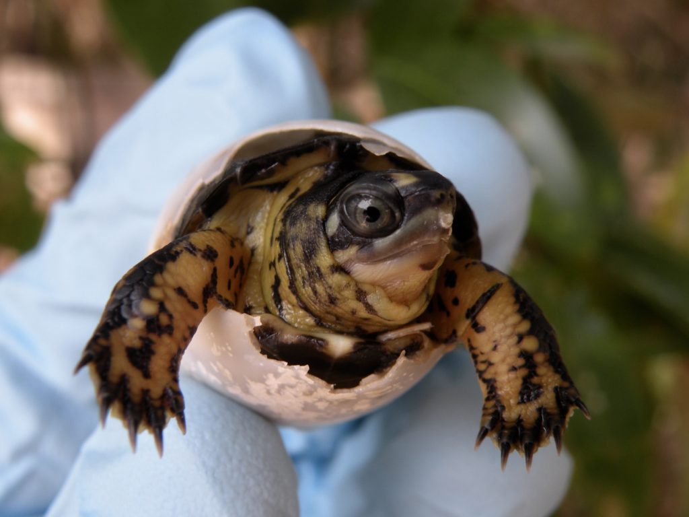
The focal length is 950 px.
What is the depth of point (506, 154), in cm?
11.4
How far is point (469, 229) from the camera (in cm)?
8.9
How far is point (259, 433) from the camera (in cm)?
9.0
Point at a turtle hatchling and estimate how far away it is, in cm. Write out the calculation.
Pixel: (321, 293)
Opposite edges: (125, 276), (542, 314)
Apparent span = √((542 - 125)² + (314 - 276)²) = 419 px
Actual span ≈ 3.6 cm
Depth = focal length · actual span / apparent span = 950 · 3.6 / 419 = 8.2 cm
